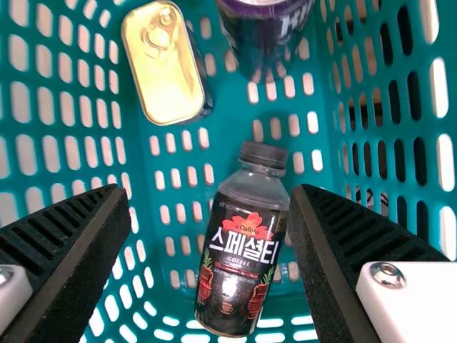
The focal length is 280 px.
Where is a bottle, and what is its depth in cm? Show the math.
Pixel: (246, 225)
Endpoints: (206, 231), (279, 248)
Apparent size = √((279 − 206)² + (248 − 231)²) = 75 px
Actual size ≈ 6.1 cm
Depth = focal length × actual size / apparent size = 280 × 6.1 / 75 = 22.8 cm
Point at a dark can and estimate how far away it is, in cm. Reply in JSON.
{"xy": [262, 28], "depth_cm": 14.5}
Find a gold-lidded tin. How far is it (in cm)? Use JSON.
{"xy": [164, 56], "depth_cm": 23.5}
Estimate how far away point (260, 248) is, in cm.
21.7
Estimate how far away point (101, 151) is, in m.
0.240
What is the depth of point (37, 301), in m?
0.064
